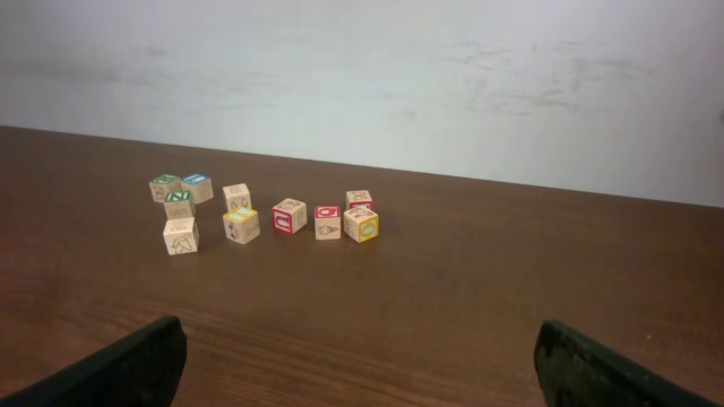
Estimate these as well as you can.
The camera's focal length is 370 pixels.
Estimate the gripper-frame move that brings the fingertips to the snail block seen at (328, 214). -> Left: 3.8 centimetres; down: 12.5 centimetres; forward: 32.3 centimetres.
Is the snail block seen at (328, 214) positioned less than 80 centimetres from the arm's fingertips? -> Yes.
